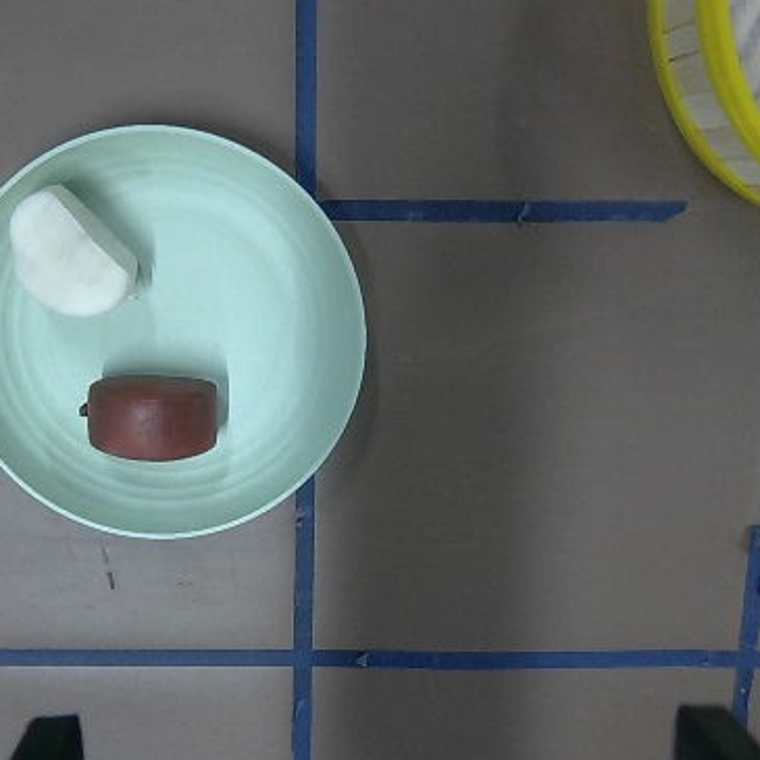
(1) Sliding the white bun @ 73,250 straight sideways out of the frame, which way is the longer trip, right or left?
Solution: right
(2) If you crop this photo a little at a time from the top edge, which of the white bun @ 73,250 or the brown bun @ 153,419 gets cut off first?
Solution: the white bun
